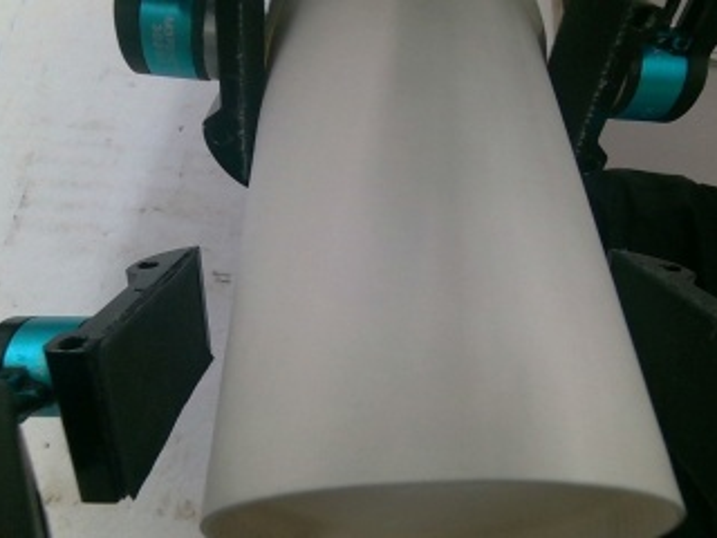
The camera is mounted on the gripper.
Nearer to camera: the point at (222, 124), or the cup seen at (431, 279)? the cup seen at (431, 279)
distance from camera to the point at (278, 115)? 0.073m
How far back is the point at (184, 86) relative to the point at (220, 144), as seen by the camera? 0.166m
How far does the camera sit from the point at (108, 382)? 0.065m
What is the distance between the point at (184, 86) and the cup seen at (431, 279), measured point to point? 0.245m
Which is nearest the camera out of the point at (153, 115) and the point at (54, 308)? the point at (54, 308)
